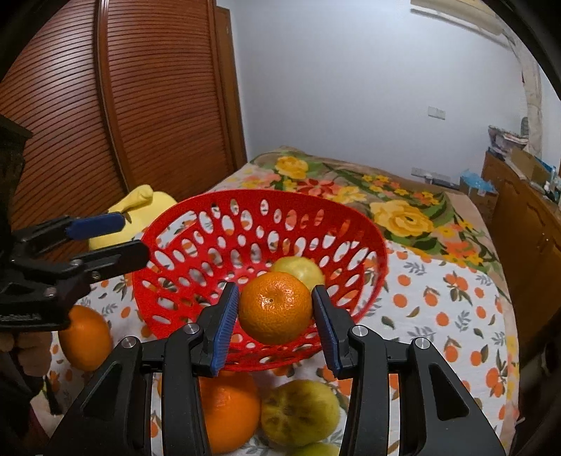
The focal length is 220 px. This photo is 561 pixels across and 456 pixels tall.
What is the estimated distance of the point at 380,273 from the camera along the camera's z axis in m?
0.143

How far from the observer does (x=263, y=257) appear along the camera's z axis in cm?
30.6

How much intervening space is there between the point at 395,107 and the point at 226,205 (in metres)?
1.914

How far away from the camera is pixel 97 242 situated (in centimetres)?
48.5

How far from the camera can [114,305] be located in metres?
0.253

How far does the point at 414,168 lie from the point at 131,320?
7.285ft

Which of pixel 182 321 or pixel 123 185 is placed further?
pixel 123 185

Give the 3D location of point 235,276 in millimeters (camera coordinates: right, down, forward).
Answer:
(-53, 61, 289)

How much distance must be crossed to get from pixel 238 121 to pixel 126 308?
87.49 inches

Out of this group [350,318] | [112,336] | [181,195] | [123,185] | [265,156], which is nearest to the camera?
[350,318]

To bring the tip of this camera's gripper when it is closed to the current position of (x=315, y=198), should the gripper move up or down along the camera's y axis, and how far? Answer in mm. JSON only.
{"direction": "up", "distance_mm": 80}

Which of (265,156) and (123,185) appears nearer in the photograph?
(123,185)

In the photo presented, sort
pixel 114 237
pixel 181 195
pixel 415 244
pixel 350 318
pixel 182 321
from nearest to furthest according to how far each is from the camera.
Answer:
pixel 350 318 < pixel 182 321 < pixel 114 237 < pixel 415 244 < pixel 181 195

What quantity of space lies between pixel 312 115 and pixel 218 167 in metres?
1.177

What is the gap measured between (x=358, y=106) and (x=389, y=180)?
0.953 m

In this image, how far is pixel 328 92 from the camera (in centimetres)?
162.5

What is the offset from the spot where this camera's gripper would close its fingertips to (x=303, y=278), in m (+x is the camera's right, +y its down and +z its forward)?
(0.027, 0.009, 0.081)

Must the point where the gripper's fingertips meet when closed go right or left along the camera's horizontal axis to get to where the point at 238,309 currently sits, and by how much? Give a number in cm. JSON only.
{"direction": "left", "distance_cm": 2.1}

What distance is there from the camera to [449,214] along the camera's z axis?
81.2cm

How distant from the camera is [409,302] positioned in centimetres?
22.3

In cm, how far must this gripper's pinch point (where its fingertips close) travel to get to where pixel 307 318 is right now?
2.9

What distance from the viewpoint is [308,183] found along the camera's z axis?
1.135 metres

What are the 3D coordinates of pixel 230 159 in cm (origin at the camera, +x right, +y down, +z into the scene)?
(-28.7, -47.0, 132.3)

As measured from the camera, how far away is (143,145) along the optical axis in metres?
0.752

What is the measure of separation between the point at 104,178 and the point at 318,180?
41.62 inches

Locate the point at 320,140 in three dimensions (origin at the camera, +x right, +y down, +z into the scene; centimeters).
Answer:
(45.3, -90.7, 196.4)

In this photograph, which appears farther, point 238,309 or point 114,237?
point 114,237
